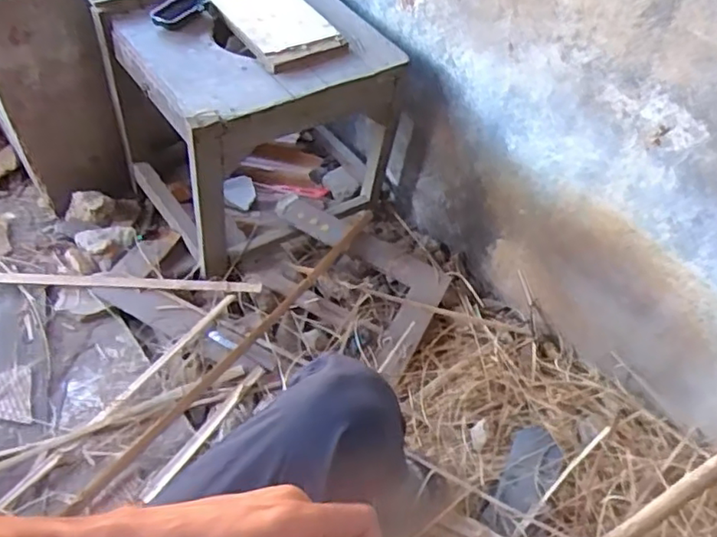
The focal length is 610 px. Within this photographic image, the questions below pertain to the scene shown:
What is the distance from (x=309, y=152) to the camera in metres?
1.495

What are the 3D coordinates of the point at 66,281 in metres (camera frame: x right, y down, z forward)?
(-0.561, 0.024, 1.195)

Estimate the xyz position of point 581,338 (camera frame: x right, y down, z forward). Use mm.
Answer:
(426, 134, 1172)

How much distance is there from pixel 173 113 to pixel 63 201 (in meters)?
0.463

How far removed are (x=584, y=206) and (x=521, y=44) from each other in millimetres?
284

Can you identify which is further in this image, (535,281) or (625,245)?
(535,281)

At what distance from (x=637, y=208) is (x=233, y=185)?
0.889 meters

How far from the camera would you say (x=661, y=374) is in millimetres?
1059

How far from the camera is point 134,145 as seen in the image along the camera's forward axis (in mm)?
1317

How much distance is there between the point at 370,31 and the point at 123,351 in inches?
29.81

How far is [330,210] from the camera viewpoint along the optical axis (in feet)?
4.474

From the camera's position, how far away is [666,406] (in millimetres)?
1073

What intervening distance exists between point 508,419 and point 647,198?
452mm

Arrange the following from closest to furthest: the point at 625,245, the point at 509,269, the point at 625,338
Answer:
the point at 625,245 < the point at 625,338 < the point at 509,269

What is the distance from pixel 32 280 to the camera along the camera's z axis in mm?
1189

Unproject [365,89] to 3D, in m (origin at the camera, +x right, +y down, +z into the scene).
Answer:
(0.013, -0.307, 1.041)

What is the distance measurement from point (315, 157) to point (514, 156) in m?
0.565

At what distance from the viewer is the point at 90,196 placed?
1.320 metres

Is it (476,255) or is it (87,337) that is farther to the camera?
(476,255)

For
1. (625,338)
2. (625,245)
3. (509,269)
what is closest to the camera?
(625,245)

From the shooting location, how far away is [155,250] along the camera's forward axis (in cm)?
125.3

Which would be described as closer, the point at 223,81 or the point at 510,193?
the point at 223,81

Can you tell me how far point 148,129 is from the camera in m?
1.293
